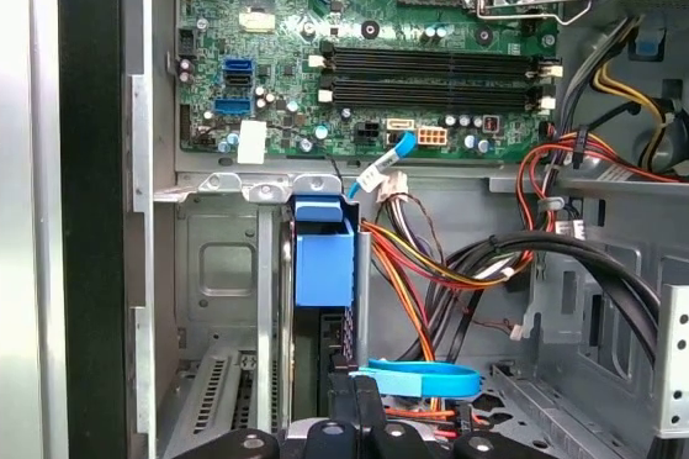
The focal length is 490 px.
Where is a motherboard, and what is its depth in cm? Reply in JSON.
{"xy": [329, 26], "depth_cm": 31.1}
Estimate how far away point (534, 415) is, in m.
0.28
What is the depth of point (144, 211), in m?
0.16
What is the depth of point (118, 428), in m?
0.16
